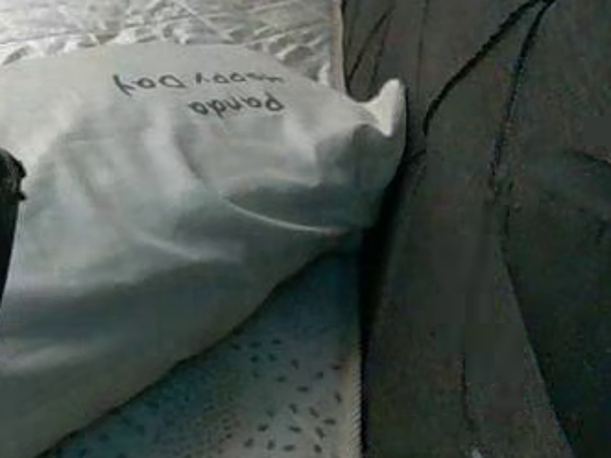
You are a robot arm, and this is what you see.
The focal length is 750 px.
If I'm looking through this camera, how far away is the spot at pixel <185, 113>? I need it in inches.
21.5in from the camera.
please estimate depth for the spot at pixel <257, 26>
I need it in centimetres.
Roughly 111.7cm from the viewpoint.
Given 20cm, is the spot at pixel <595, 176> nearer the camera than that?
Yes.
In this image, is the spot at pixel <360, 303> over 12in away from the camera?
Yes.
